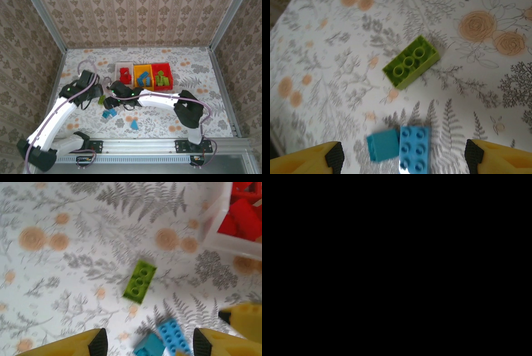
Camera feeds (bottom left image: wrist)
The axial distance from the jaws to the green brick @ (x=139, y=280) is 0.17 m.
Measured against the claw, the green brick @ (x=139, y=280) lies left.
